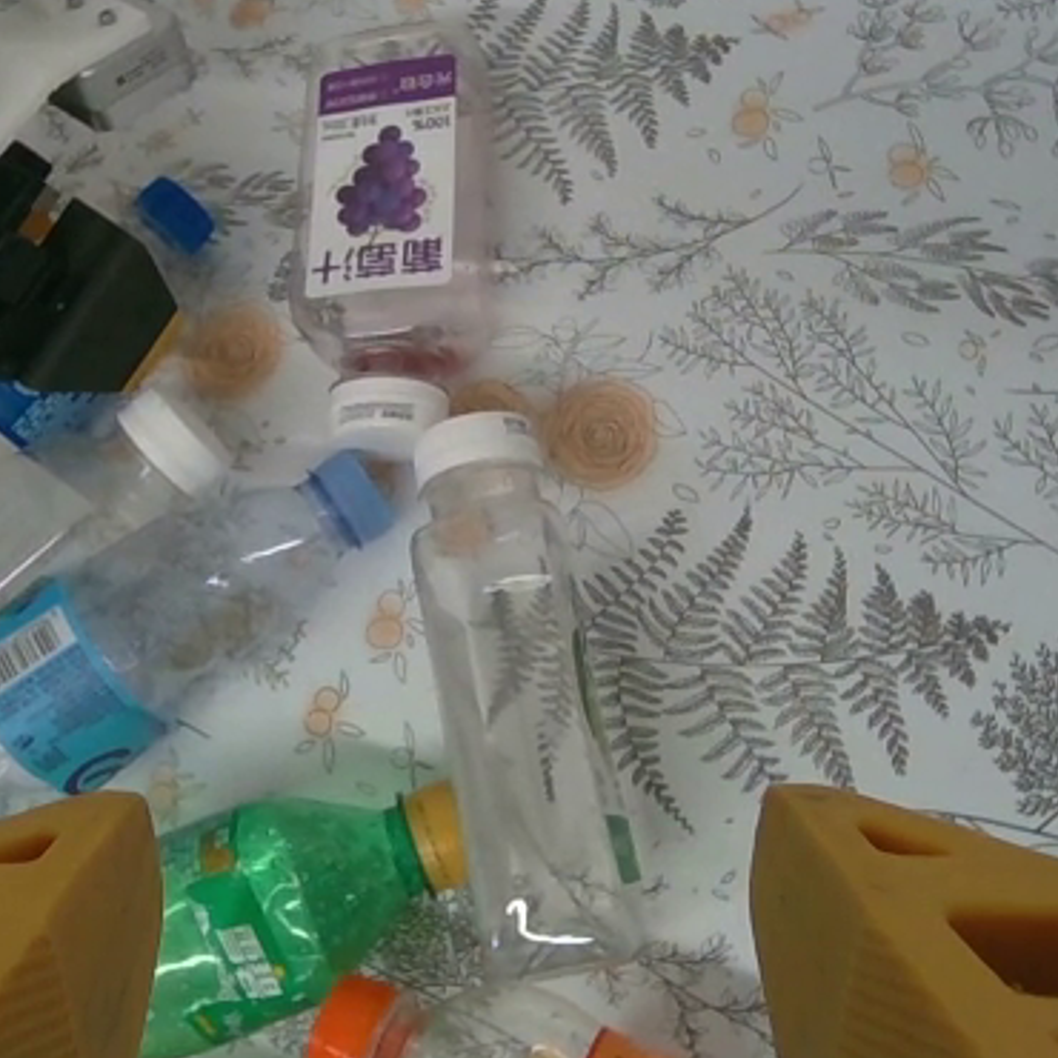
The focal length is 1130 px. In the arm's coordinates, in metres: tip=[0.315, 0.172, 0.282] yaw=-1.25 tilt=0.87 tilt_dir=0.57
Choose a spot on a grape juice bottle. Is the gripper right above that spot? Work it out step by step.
Grape juice bottle: pixel (393, 264)
Spot straight below the gripper: (701, 865)
Error right in the image ≈ -0.083 m
Error up in the image ≈ 0.189 m
Image right, in the arm's axes = (cos(yaw), sin(yaw)) = (cos(-1.25), sin(-1.25)) = (0.315, -0.949)
Image up, in the arm's axes = (-sin(yaw), cos(yaw)) = (0.949, 0.315)
Move = error right × image right + error up × image up = -0.083 × (0.315, -0.949) + 0.189 × (0.949, 0.315) = (0.153, 0.138) m
Goal = tip + move = (0.315, 0.172) + (0.153, 0.138) = (0.468, 0.310) m
Length of the move = √(0.153² + 0.138²) = 0.206 m
Lined up (within 0.02 m)? 0.206 ≥ 0.02, so no
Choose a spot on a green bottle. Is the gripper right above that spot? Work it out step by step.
Green bottle: pixel (284, 893)
Spot straight below the gripper: (701, 865)
Error right in the image ≈ -0.111 m
Error up in the image ≈ -0.007 m
Image right, in the arm's axes = (cos(yaw), sin(yaw)) = (cos(-1.25), sin(-1.25)) = (0.315, -0.949)
Image up, in the arm's axes = (-sin(yaw), cos(yaw)) = (0.949, 0.315)
Move = error right × image right + error up × image up = -0.111 × (0.315, -0.949) + (-0.007) × (0.949, 0.315) = (-0.042, 0.103) m
Goal = tip + move = (0.315, 0.172) + (-0.042, 0.103) = (0.273, 0.275) m
Length of the move = √((-0.042)² + 0.103²) = 0.111 m
Lined up (within 0.02 m)? 0.111 ≥ 0.02, so no
